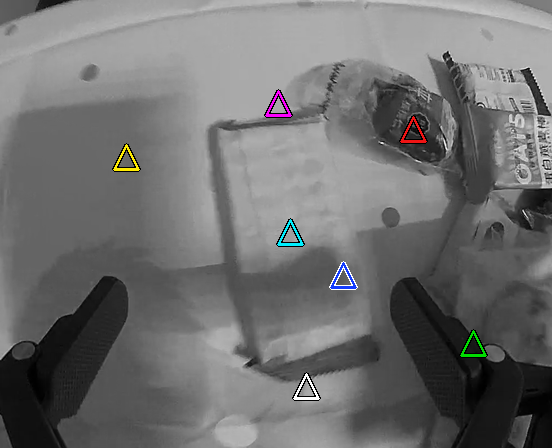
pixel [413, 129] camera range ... 15.7 cm.
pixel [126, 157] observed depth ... 16.2 cm.
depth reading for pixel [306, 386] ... 14.9 cm.
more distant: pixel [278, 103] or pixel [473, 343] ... Pixel [278, 103].
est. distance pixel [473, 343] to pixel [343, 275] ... 8.6 cm.
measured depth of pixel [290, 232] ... 16.0 cm.
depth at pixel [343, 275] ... 15.8 cm.
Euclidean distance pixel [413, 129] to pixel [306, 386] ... 13.7 cm.
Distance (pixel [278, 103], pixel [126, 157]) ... 8.5 cm.
